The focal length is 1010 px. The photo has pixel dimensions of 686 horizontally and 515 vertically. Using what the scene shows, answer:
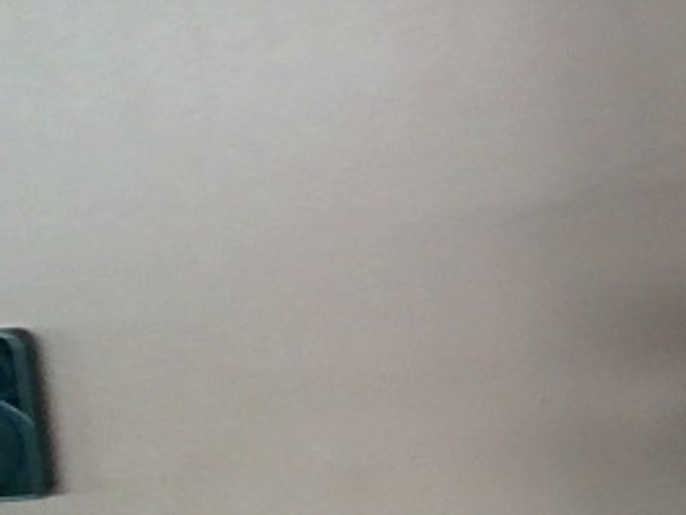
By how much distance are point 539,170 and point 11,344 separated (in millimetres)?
268

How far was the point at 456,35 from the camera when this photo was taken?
18.12 inches

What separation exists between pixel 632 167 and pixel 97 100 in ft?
0.839

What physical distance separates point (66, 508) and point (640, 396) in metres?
0.292

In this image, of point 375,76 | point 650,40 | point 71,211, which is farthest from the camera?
point 71,211

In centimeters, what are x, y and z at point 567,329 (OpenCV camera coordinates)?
(10.7, 3.4, 46.9)

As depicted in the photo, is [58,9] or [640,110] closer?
[640,110]

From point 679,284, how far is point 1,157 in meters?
0.331

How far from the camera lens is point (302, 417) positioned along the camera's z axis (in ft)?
1.648

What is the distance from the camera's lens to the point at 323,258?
48.9 centimetres

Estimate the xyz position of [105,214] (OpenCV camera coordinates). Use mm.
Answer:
(-112, -21, 508)

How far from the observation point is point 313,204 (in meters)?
0.486

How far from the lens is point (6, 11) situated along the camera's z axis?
19.82 inches

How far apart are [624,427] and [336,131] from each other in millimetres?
197

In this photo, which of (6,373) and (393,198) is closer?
(393,198)

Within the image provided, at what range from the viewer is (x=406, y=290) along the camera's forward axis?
482mm

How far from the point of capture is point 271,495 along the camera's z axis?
51.1 cm

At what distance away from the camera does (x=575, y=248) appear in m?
0.462

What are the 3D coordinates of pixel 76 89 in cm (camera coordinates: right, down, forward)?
(-12.5, -8.0, 50.2)

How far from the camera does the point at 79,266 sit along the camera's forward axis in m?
0.515

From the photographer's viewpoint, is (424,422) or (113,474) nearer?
(424,422)

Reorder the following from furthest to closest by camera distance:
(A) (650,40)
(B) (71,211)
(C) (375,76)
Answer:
(B) (71,211) → (C) (375,76) → (A) (650,40)

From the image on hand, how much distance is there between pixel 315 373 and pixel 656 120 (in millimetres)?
202
